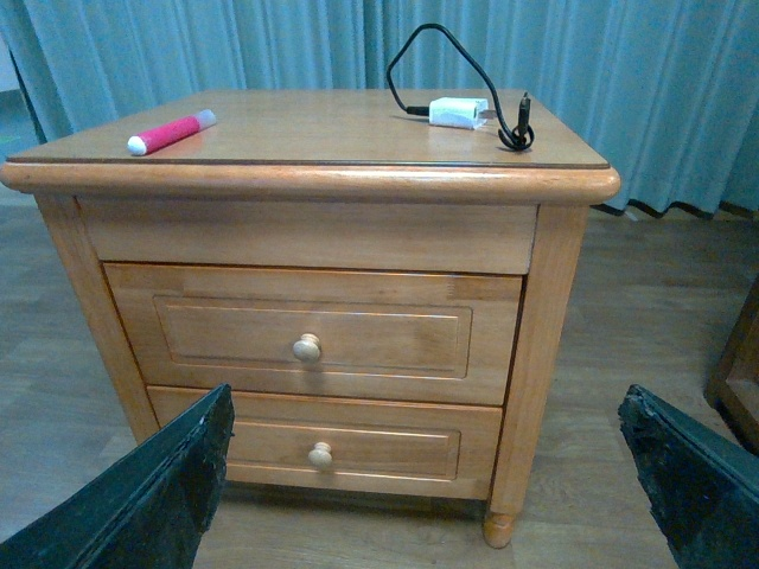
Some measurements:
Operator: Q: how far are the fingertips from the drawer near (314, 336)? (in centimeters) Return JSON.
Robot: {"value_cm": 33.7}
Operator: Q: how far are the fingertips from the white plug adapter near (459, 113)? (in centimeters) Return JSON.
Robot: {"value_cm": 38.0}
